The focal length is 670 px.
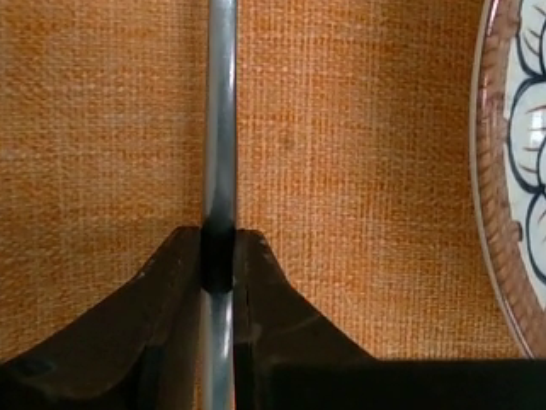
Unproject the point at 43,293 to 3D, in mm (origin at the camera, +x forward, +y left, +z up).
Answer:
(144, 50, -19)

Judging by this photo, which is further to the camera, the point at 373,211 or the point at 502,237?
the point at 373,211

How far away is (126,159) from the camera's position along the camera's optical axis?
0.147m

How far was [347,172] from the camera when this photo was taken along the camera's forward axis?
0.160m

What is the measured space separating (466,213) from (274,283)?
0.084m

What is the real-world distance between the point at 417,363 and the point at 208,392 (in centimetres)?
13.6

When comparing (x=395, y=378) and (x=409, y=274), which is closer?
(x=395, y=378)

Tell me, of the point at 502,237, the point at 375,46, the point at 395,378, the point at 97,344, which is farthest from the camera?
the point at 375,46

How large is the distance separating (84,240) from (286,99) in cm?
5.6

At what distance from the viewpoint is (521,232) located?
0.462ft

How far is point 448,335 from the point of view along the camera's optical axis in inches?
6.87

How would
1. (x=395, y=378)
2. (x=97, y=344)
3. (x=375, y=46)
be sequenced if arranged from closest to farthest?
(x=395, y=378), (x=97, y=344), (x=375, y=46)

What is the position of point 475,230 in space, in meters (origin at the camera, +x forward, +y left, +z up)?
(0.168, -0.050, -0.006)

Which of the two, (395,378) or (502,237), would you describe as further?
(502,237)

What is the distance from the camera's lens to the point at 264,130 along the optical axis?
0.506 feet

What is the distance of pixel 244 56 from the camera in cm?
14.8

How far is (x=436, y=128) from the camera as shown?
0.161 metres

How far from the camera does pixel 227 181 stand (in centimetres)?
14.8

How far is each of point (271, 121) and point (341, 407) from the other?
0.124 meters

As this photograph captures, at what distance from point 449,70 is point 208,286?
76mm

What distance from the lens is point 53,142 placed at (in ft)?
0.456

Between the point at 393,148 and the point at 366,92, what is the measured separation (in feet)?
0.050

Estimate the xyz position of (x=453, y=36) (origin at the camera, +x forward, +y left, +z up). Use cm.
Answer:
(15.6, -4.3, 4.0)
